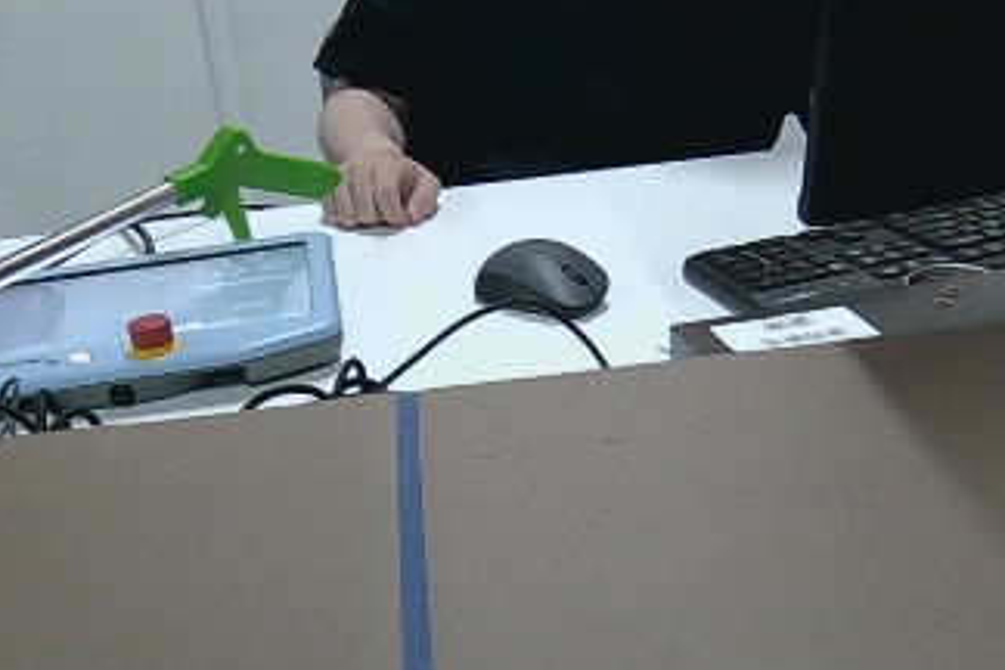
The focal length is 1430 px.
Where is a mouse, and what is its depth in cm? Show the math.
Position in the image: (541, 274)
Opposite edges: (482, 264), (607, 288)
Size in pixels = √((607 − 482)² + (288 − 264)²) = 127 px
Actual size ≈ 9.3 cm
Depth = focal length × actual size ÷ size in pixels = 1430 × 9.3 ÷ 127 = 104.7 cm
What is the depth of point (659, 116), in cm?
140.7
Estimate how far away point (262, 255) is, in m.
1.10
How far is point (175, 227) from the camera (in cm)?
120.7
